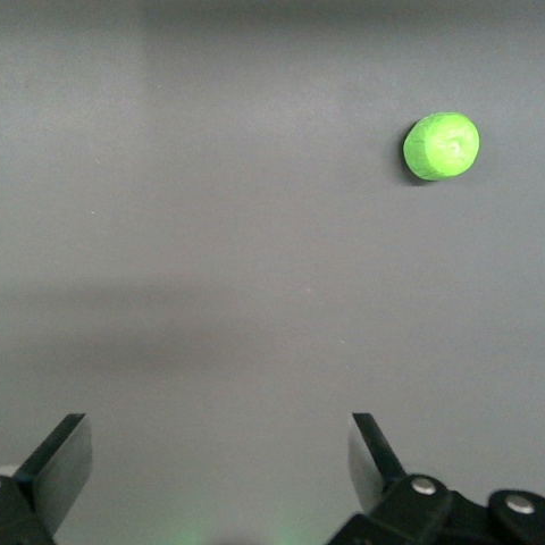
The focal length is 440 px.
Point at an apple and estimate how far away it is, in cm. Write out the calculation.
Location: (442, 147)
Edge pixels: (441, 112), (441, 179)
Size in pixels = 179 - 112 = 67 px
Real size ~ 7.0 cm
Distance = focal length * real size / size in pixels = 440 * 7.0 / 67 = 46.0 cm
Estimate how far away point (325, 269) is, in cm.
55.9
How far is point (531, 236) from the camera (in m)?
0.546
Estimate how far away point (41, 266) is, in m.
0.563
